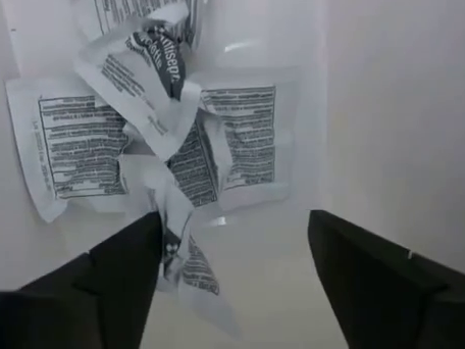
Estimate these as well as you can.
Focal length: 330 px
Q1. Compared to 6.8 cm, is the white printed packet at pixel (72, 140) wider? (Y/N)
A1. N.

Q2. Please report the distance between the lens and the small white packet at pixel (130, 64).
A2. Around 11 cm.

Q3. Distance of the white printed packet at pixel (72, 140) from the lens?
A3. Around 13 cm.

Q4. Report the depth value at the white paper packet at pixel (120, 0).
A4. Around 12 cm.

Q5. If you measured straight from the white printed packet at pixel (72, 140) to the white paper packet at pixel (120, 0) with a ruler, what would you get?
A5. Around 6 cm.

